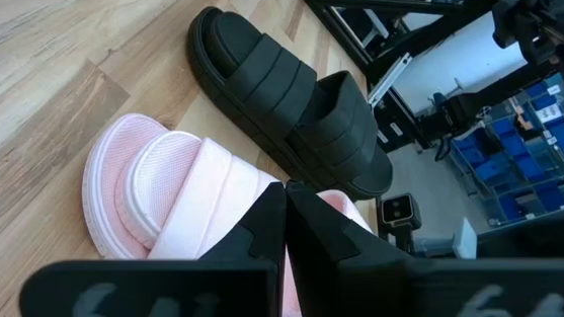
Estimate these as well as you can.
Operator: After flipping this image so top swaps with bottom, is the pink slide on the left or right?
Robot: Left
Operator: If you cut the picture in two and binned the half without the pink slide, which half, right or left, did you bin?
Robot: Right
